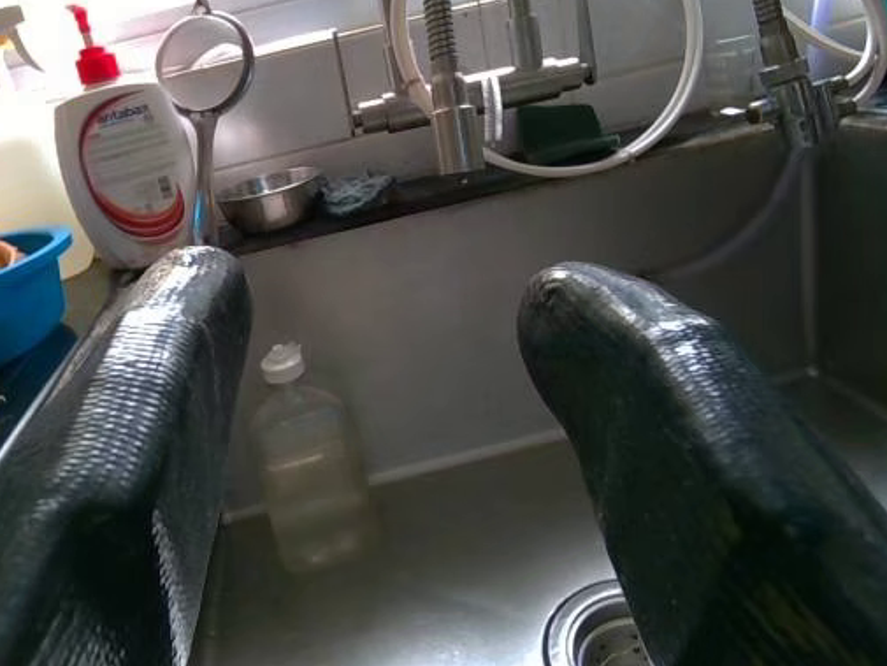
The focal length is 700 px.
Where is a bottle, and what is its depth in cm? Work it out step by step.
Pixel: (311, 473)
Endpoints: (258, 466), (357, 442)
Span in pixels = √((357 - 258)² + (466 - 442)²) = 102 px
Physical span ≈ 7.5 cm
Distance from the camera = focal length × physical span / span in pixels = 700 × 7.5 / 102 = 51.5 cm
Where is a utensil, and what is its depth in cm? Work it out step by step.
Pixel: (276, 201)
Endpoints: (224, 215), (321, 188)
Span in pixels = √((321 - 224)² + (215 - 188)²) = 101 px
Physical span ≈ 7.6 cm
Distance from the camera = focal length × physical span / span in pixels = 700 × 7.6 / 101 = 52.7 cm
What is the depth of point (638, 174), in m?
0.534
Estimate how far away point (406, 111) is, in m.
0.521
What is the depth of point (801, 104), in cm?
40.0
